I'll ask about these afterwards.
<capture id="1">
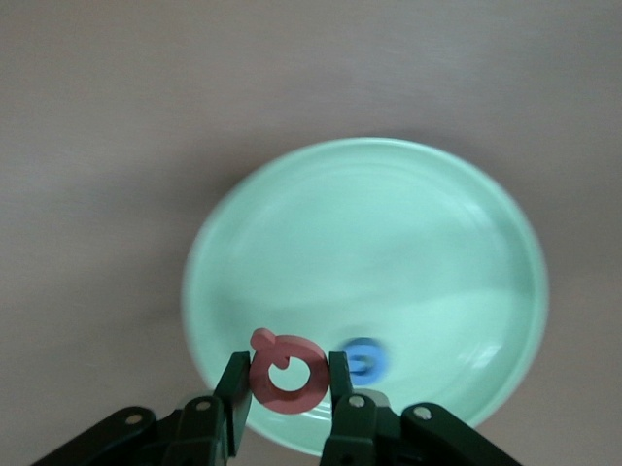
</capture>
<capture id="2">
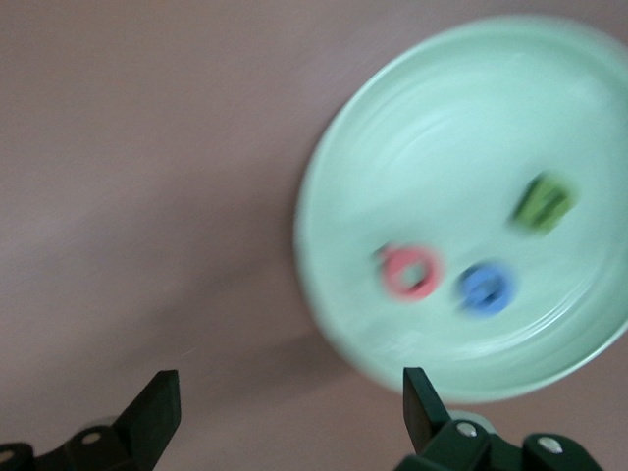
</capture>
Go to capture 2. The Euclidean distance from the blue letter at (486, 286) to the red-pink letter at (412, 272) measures 4.6 centimeters.
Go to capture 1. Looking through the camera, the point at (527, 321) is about 21.3 centimeters away.
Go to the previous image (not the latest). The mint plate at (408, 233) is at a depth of 21.9 centimeters.
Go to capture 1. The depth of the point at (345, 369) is 14.2 centimeters.
